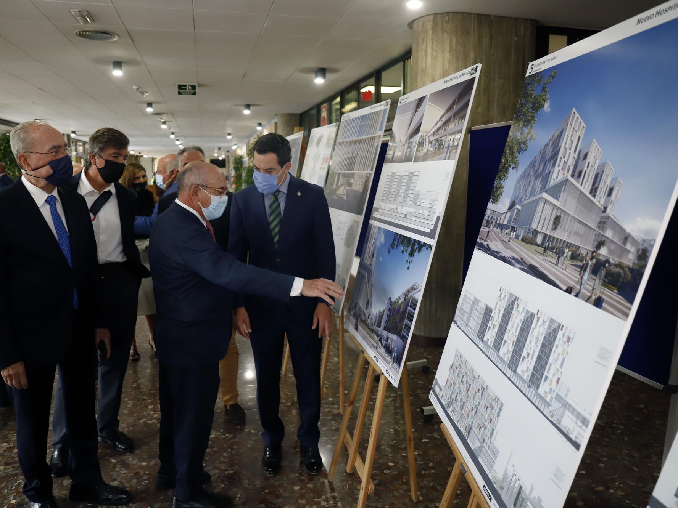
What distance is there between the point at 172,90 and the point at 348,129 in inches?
264

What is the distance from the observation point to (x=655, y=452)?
3086mm

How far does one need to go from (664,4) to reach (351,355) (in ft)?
13.6

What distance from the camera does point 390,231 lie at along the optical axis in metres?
2.39

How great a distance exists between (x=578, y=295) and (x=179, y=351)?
5.48 ft

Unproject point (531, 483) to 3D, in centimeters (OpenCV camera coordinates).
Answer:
(44, 52, 116)

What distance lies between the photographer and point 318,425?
3294 millimetres

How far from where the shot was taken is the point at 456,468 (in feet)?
5.35

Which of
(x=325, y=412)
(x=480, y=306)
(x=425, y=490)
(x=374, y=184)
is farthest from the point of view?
(x=374, y=184)

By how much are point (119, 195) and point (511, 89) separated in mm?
3716

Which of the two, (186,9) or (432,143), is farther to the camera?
(186,9)

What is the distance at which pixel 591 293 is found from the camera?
108 centimetres

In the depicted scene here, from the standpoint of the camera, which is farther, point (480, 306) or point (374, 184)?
point (374, 184)

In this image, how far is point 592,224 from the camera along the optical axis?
1108 millimetres

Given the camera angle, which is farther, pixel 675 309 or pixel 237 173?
pixel 237 173

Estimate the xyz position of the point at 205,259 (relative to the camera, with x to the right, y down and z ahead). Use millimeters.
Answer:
(-554, 24, 2054)

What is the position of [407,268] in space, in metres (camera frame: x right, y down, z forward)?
(0.29, 0.06, 2.17)

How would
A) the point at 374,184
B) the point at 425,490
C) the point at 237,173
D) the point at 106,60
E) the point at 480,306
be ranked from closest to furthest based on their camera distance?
the point at 480,306, the point at 425,490, the point at 374,184, the point at 106,60, the point at 237,173

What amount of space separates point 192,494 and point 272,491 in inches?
18.0

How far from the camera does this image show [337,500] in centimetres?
253

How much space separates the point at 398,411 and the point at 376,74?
17.9 feet

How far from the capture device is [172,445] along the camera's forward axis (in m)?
2.53

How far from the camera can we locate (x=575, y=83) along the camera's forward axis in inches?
50.8
